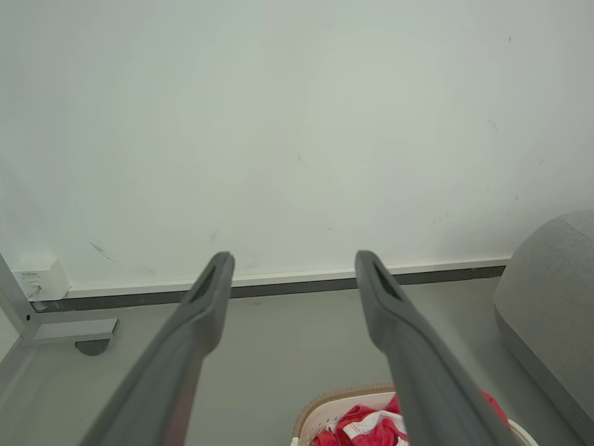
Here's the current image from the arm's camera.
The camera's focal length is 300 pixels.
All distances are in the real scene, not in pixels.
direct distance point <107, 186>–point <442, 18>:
74 centimetres.
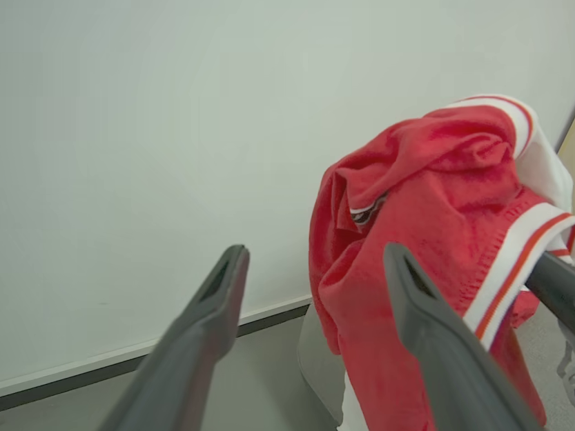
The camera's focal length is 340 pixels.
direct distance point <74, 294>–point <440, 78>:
95 centimetres.
